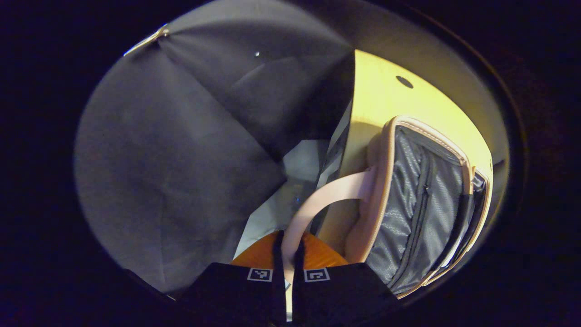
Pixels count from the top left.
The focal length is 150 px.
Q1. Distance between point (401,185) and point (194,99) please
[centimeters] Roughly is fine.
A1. Somewhere around 36 cm.

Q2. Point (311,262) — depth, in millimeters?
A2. Estimated at 79 mm.

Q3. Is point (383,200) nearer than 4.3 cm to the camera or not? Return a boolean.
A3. false

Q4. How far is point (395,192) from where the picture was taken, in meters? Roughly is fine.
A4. I'd say 0.12 m.

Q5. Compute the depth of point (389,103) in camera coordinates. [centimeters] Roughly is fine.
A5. Estimated at 22 cm.

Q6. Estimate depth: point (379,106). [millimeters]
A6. 221 mm or so.

